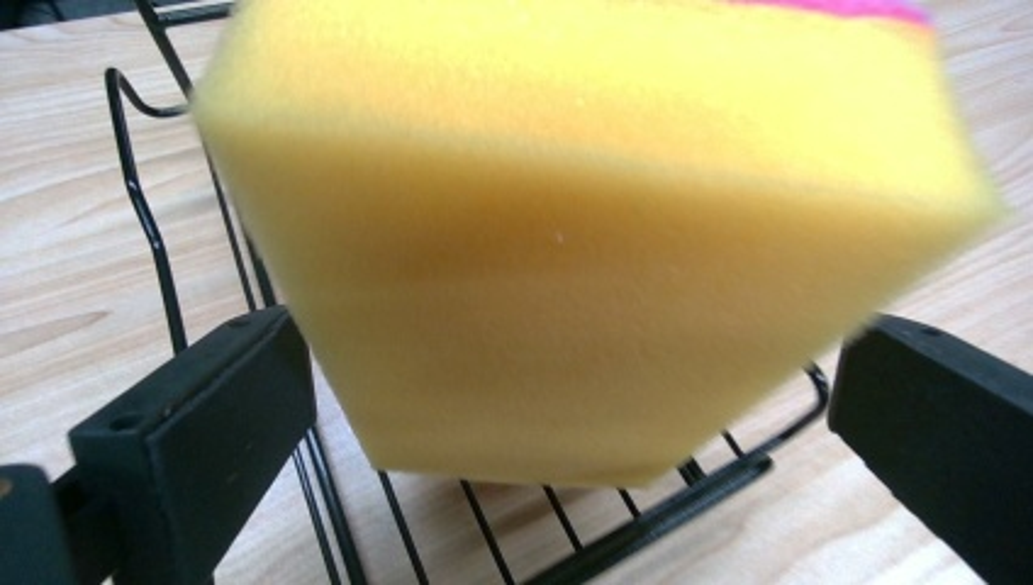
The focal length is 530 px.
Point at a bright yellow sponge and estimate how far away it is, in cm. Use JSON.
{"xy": [590, 201], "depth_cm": 4.5}
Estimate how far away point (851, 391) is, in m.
0.083
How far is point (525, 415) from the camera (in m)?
0.090
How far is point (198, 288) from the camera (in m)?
0.191
